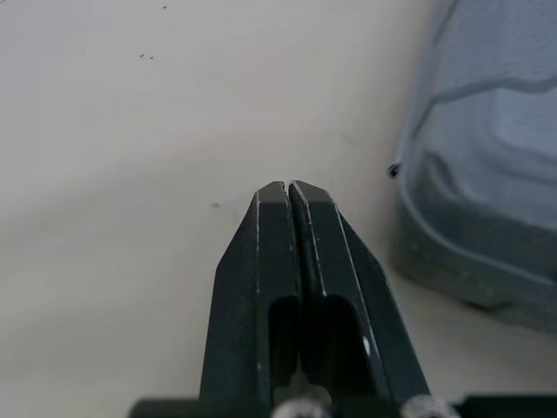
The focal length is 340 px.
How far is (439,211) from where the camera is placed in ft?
0.220

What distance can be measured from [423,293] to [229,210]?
0.188 feet

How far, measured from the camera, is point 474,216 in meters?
0.064

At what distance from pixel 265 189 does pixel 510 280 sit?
56 millimetres

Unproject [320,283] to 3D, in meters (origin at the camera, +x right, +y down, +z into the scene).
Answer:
(0.007, 0.013, 0.059)

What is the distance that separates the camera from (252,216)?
72 millimetres

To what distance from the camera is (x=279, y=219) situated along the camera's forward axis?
7.0 centimetres

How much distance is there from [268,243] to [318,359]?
0.024m

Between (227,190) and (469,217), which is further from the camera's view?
(227,190)

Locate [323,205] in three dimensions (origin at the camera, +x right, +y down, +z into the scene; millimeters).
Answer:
(10, -1, 73)

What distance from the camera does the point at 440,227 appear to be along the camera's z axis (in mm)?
68

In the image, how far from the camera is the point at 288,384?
6.5 cm

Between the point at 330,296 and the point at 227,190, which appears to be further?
the point at 227,190

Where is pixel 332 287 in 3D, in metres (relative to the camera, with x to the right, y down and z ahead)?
(0.009, 0.014, 0.059)

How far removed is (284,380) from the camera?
0.208 feet

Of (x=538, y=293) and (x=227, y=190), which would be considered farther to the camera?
(x=227, y=190)

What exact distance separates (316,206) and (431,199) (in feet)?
0.076

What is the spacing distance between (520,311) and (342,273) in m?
0.045

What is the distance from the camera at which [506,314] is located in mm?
78

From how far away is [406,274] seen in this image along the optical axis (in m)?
0.087
